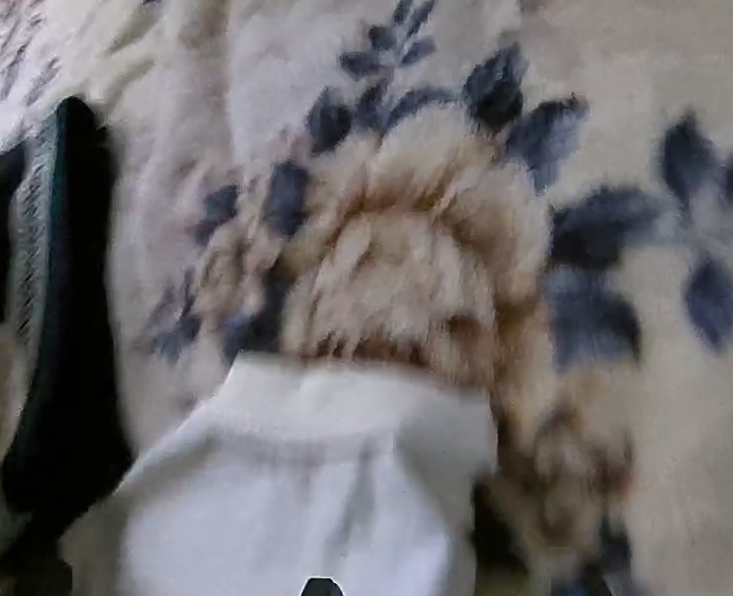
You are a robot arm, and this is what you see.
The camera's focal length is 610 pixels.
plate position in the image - Not in frame
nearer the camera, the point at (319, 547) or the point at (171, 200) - The point at (319, 547)
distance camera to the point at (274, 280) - 238 millimeters
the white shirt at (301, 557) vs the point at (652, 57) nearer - The point at (652, 57)
